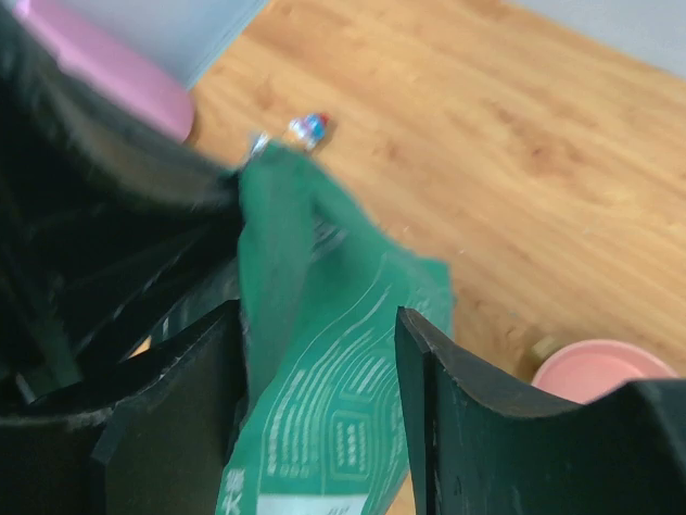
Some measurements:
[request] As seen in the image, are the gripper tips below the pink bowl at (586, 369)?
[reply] No.
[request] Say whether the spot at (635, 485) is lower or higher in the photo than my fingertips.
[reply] The spot at (635, 485) is lower in the photo.
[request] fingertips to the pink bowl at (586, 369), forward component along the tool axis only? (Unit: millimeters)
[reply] About 107 millimeters, forward only.
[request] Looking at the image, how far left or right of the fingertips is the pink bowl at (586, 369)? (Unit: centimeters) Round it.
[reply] Approximately 23 centimeters right.
